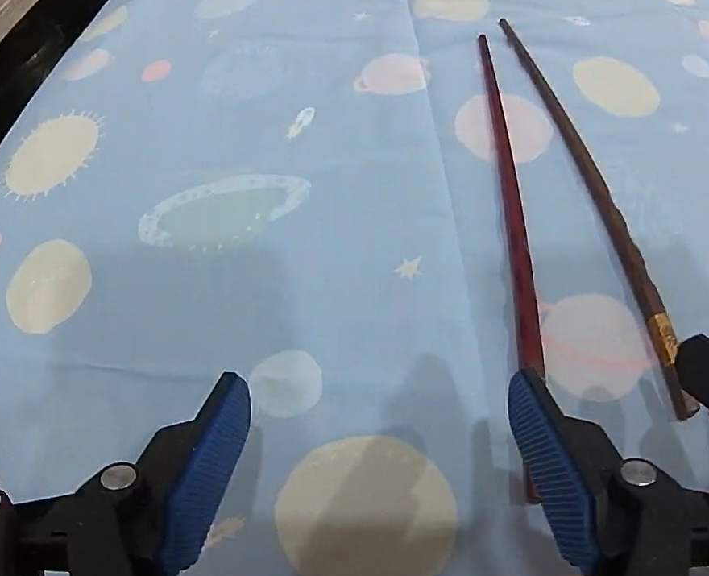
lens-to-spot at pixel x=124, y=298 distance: 18.3 cm.
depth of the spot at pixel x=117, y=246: 19.6 cm.
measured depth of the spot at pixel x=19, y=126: 25.0 cm.
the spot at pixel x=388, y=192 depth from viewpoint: 20.0 cm.
